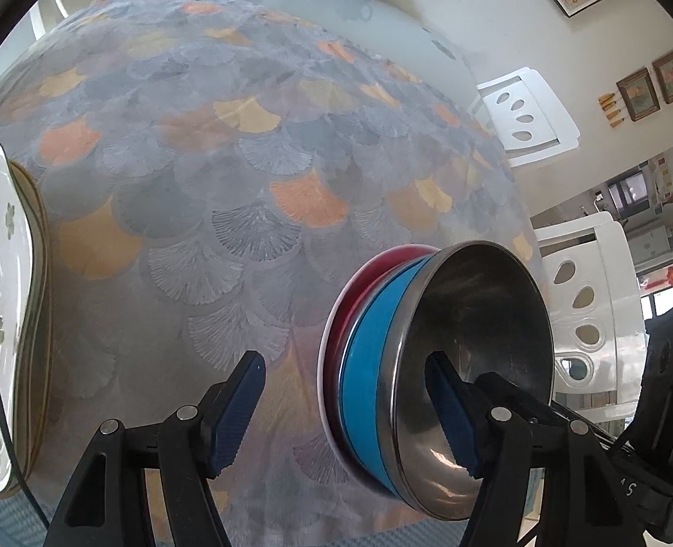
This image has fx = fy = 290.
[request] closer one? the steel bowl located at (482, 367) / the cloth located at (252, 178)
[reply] steel bowl
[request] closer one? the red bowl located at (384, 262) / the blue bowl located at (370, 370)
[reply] blue bowl
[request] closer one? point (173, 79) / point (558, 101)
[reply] point (173, 79)
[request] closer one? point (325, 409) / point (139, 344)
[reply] point (325, 409)
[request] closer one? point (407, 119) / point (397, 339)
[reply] point (397, 339)
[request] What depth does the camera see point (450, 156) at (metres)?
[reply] 0.329
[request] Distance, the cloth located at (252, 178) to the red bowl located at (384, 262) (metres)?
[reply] 0.112
